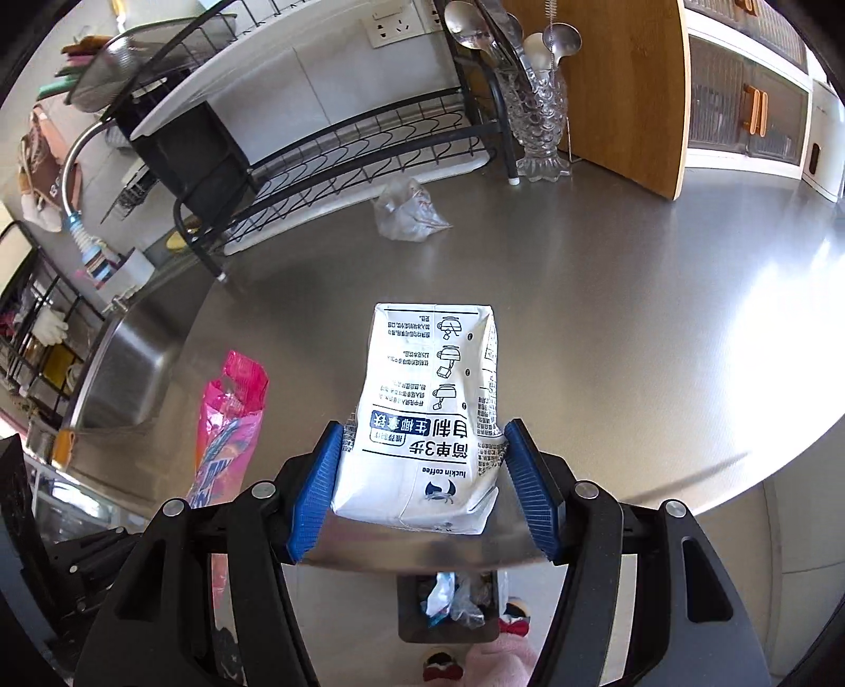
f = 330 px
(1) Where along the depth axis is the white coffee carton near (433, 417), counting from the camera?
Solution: 11.0 centimetres
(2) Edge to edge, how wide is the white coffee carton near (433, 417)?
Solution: 5.0 centimetres
